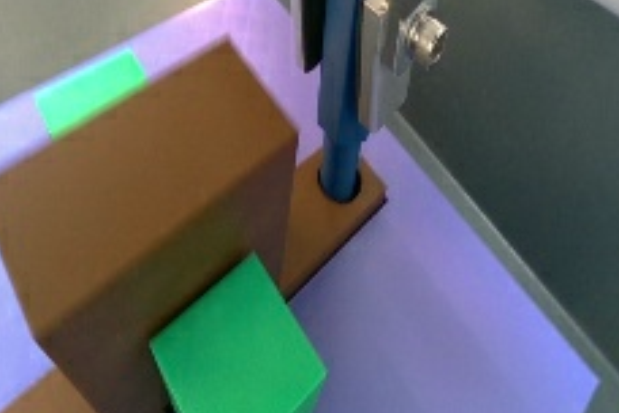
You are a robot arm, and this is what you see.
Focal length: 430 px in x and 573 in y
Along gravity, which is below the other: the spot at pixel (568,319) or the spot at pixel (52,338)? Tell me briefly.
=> It's the spot at pixel (568,319).
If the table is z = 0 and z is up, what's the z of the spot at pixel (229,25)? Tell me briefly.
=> It's 53 millimeters up.
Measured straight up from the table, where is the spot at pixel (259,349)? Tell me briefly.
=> Its height is 108 millimeters.
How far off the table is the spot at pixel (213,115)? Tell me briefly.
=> Its height is 133 millimeters.
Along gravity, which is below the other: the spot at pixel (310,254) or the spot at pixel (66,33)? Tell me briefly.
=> It's the spot at pixel (66,33).
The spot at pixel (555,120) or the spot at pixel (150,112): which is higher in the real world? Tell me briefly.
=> It's the spot at pixel (150,112).
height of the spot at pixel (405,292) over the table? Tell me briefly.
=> It's 54 millimeters up.
